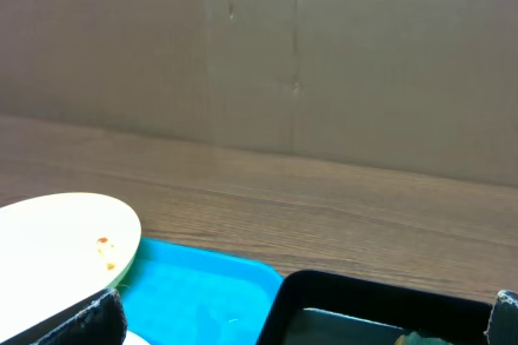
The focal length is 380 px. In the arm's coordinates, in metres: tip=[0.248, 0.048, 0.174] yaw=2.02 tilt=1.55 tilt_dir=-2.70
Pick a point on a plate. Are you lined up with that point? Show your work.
Plate: pixel (19, 264)
Spot straight below the gripper: below the image
Offset right in the image: about -0.270 m
Offset up in the image: about 0.221 m
Image right, in the arm's axes = (cos(yaw), sin(yaw)) = (cos(2.02), sin(2.02)) = (-0.434, 0.901)
Image up, in the arm's axes = (-sin(yaw), cos(yaw)) = (-0.901, -0.434)
Move = offset right * image right + offset up * image up = -0.270 * (-0.434, 0.901) + 0.221 * (-0.901, -0.434) = (-0.082, -0.339) m
Target = tip + move = (0.248, 0.048) + (-0.082, -0.339) = (0.166, -0.291) m
Length of the move = sqrt((-0.082)^2 + (-0.339)^2) = 0.349 m
Lined up (within 0.02 m)? 0.349 >= 0.02, so no
